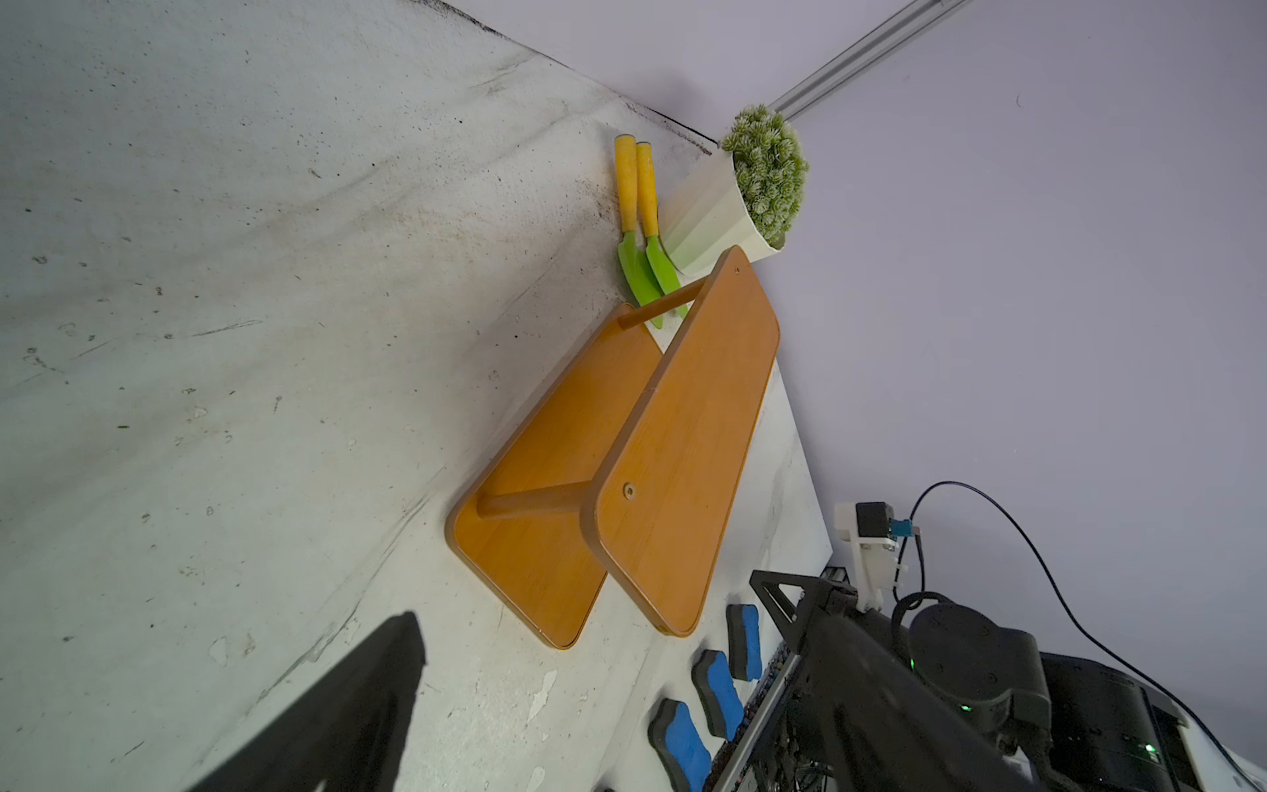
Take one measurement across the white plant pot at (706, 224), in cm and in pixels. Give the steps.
Real span ~ 11.3 cm
Edges: (663, 243), (744, 203)
Span in the image = sqrt((744 - 663)**2 + (243 - 203)**2) = 90 px
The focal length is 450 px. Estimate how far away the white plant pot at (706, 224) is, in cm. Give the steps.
Depth = focal length * real span / span in the image = 450 * 11.3 / 90 = 56.5 cm
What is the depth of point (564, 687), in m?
0.34
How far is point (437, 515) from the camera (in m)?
0.29
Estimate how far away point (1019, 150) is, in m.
0.57
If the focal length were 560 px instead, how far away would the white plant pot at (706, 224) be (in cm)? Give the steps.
Depth = focal length * real span / span in the image = 560 * 11.3 / 90 = 70.3 cm
